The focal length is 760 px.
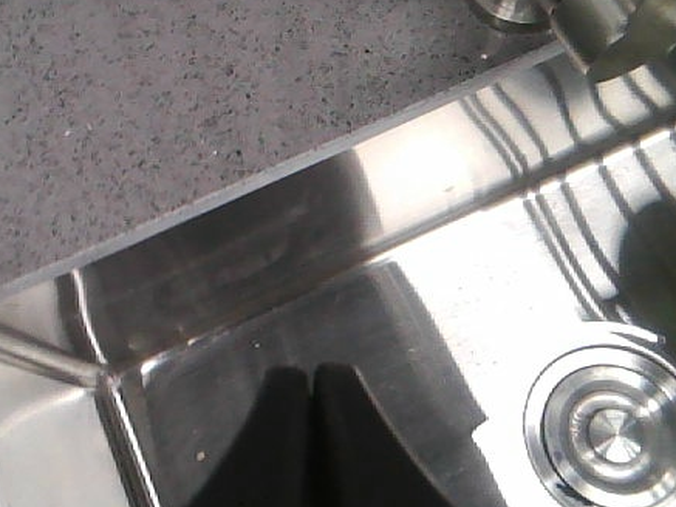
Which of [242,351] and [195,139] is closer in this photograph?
[195,139]

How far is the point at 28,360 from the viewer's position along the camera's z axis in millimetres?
349

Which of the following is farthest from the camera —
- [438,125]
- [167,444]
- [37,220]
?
[167,444]

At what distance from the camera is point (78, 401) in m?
0.415

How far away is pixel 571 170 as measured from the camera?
1.723 feet

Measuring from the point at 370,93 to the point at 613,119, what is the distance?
0.200 m

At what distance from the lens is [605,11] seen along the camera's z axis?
27.9 centimetres

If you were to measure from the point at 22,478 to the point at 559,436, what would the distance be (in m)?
0.327

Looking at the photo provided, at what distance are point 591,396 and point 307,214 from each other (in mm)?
243

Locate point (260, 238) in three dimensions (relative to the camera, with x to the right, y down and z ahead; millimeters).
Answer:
(-39, -7, 378)

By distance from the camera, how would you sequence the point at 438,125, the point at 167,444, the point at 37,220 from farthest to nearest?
1. the point at 167,444
2. the point at 438,125
3. the point at 37,220

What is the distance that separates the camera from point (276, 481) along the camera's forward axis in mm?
80

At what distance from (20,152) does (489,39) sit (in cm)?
21.4

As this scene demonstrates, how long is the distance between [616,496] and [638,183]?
201 mm

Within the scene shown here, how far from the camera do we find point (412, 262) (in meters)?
0.513

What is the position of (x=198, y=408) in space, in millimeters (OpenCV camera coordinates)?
(-89, 100, 488)

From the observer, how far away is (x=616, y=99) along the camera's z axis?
0.430 m

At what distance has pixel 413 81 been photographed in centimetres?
33.5

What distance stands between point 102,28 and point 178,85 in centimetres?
4.8

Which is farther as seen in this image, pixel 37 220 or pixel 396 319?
pixel 396 319

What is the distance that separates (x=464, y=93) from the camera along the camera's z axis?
334 millimetres

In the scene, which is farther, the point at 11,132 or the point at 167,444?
the point at 167,444

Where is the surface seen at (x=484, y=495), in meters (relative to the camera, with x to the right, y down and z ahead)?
(0.088, 0.147, 0.489)
